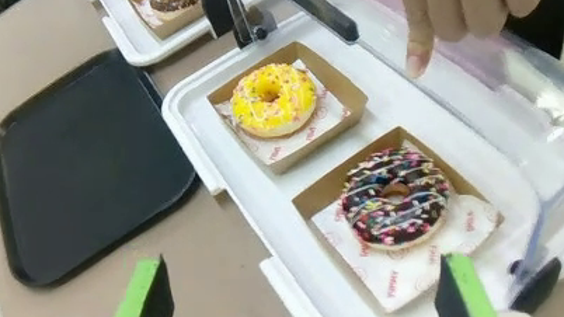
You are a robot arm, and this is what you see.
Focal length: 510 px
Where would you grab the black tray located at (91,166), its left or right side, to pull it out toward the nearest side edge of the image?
left
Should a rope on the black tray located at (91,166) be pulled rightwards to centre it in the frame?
yes
